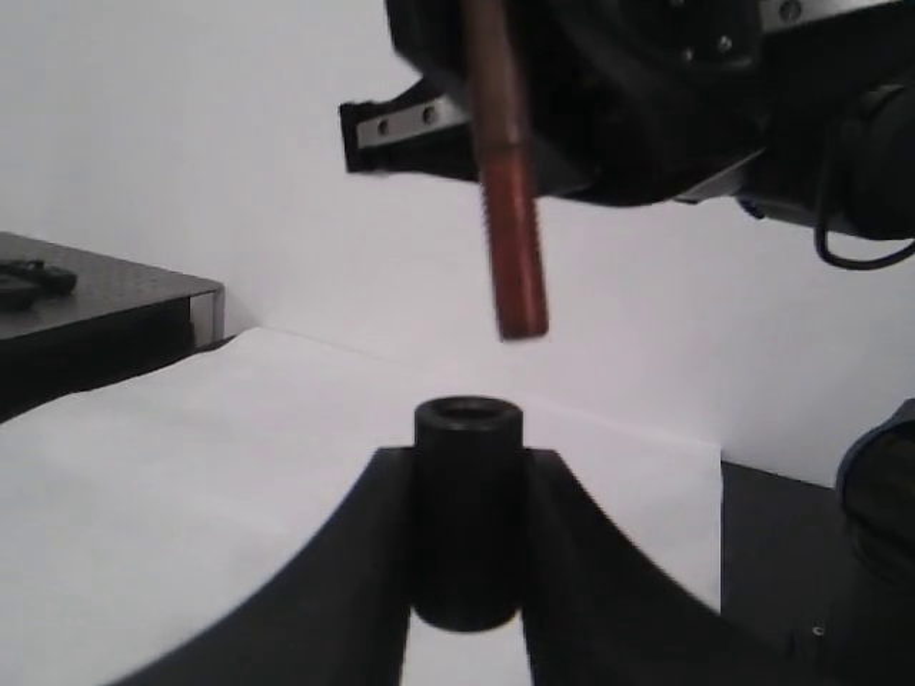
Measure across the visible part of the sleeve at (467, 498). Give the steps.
True size ≈ 3.6 cm
Opposite edges: (467, 396), (467, 632)
Size in the image = 632 − 396 = 236 px
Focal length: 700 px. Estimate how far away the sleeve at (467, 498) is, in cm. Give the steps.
Depth = focal length × true size ÷ size in the image = 700 × 3.6 ÷ 236 = 10.7 cm
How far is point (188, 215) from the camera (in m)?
0.907
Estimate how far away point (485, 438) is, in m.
0.105
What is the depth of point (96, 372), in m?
0.750
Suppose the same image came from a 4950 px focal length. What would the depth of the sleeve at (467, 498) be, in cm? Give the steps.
Depth = focal length × true size ÷ size in the image = 4950 × 3.6 ÷ 236 = 75.5 cm
